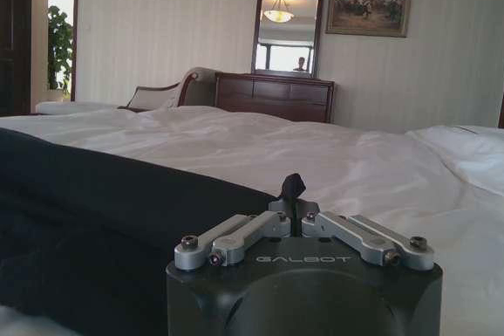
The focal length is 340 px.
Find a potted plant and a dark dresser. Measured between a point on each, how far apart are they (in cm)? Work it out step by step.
Potted plant: pixel (61, 30), depth ≈ 458.5 cm
Dark dresser: pixel (289, 98), depth ≈ 316.8 cm
Offset in the image plane ≈ 321.1 cm
Depth offset = 458.5 − 316.8 = 141.7 cm
Straight-line distance = √(offset in the image plane² + depth offset²) = √(321.1² + 141.7²) = 351.0 cm
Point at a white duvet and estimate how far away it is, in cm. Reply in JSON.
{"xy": [472, 188], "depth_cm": 67.8}
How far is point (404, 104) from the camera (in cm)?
338.8
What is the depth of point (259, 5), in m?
3.59
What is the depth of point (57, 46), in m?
4.64
